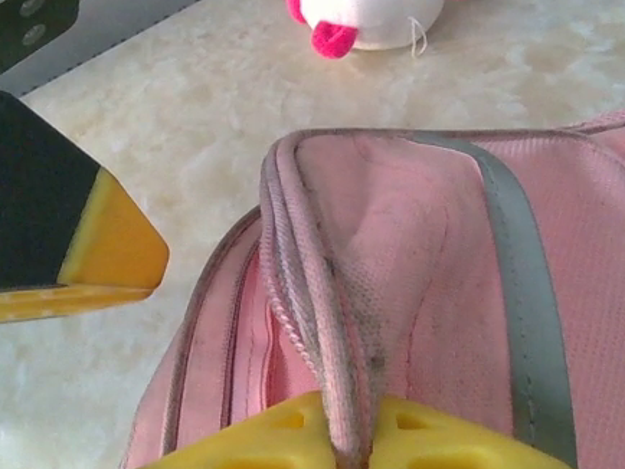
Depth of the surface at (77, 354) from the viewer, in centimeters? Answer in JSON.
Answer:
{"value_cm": 39.0}
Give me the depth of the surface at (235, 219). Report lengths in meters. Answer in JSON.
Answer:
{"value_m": 0.420}
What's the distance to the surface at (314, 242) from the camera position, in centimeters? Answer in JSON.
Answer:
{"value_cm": 10.2}
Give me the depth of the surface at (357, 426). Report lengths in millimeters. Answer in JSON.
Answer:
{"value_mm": 76}
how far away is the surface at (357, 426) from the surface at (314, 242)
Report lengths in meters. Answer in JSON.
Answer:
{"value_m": 0.036}
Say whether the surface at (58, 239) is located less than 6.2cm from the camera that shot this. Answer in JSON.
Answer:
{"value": false}
